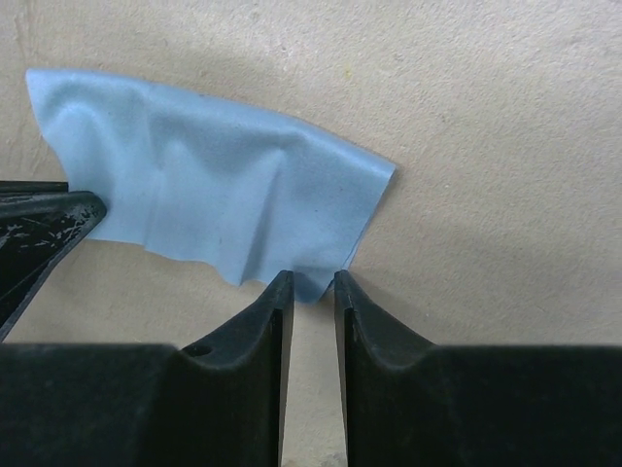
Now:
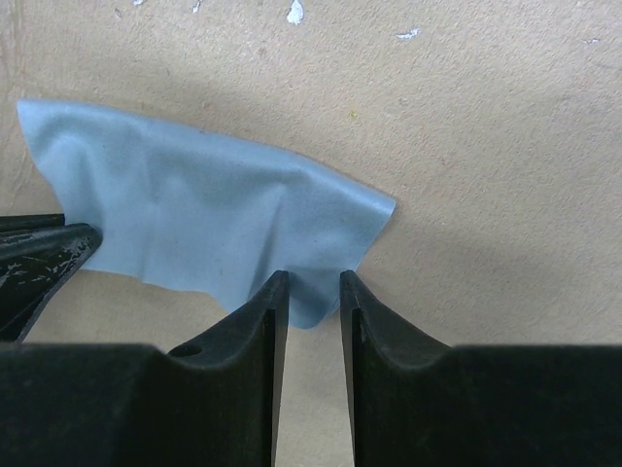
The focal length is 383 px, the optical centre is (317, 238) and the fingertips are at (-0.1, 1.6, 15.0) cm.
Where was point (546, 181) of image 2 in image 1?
[558, 135]
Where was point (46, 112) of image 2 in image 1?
[52, 80]
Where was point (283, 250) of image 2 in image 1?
[282, 220]
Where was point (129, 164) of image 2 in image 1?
[134, 131]
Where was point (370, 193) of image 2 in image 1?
[368, 156]
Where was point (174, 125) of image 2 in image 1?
[174, 89]
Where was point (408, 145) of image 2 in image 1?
[406, 103]
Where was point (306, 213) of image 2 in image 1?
[305, 179]
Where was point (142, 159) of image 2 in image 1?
[145, 124]
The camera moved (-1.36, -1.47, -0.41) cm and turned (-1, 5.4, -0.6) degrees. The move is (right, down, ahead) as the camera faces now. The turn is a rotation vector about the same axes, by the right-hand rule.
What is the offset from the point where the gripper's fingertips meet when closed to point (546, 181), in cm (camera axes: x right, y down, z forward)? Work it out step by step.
Same point in image 1: (558, 135)
Lens distortion: small
Corrected for the turn = (558, 135) rotated by (1, -5.4, 0.6) degrees = (512, 136)
Disparity in y = 136 − 181 = -45 px
Pixels from centre = 136 − 238 = -102 px
Depth = (focal length × move down − pixels from centre × move ahead) ÷ disparity = (383 × (-1.47) − (-102) × (-0.41)) ÷ (-45) = (-563.01 − 41.82) ÷ (-45) = -604.83 ÷ (-45) = 13.4 cm
Right of the camera = (x − centre x) × depth ÷ focal length = (546 − 317) × 13.4 ÷ 383 = 8.0 cm
Down from the camera = (y − centre y) × depth ÷ focal length = (181 − 238) × 13.4 ÷ 383 = -2.0 cm
Offset = (right, down, depth) − fingertips = (8.0, -2.0, 13.4) − (-0.1, 1.6, 15.0) = (8.1, -3.6, -1.6) cm
Between the fingers? no
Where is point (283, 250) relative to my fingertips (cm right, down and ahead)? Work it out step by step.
Same point in image 1: (282, 220)
Lens distortion: small
Corrected for the turn = (282, 220) rotated by (1, -5.4, 0.6) degrees = (245, 212)
Disparity in x = 245 − 283 = -38 px
Pixels from centre = 245 − 317 = -72 px
Depth = (focal length × move right − pixels from centre × move ahead) ÷ disparity = (383 × (-1.36) − (-72) × (-0.41)) ÷ (-38) = (-520.88 − 29.52) ÷ (-38) = -550.4 ÷ (-38) = 14.5 cm
Right of the camera = (x − centre x) × depth ÷ focal length = (283 − 317) × 14.5 ÷ 383 = -1.3 cm
Down from the camera = (y − centre y) × depth ÷ focal length = (250 − 238) × 14.5 ÷ 383 = 0.5 cm
Offset = (right, down, depth) − fingertips = (-1.3, 0.5, 14.5) − (-0.1, 1.6, 15.0) = (-1.2, -1.1, -0.5) cm
Between the fingers? maybe
